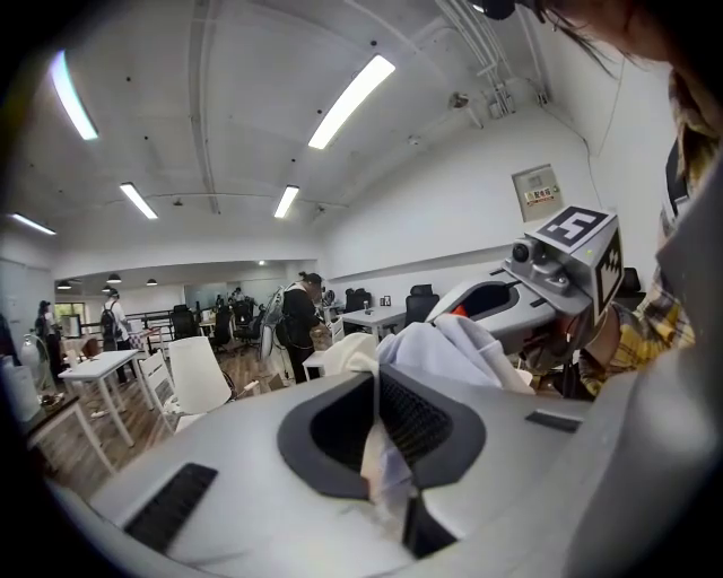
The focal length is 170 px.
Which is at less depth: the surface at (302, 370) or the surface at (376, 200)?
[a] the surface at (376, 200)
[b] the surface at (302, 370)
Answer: b
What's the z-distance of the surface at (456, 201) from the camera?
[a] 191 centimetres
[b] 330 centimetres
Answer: a
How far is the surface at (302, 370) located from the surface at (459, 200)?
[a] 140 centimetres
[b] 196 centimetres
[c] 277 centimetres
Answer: c
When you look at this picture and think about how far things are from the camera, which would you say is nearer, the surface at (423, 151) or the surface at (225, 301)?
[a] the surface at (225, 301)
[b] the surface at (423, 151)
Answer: b
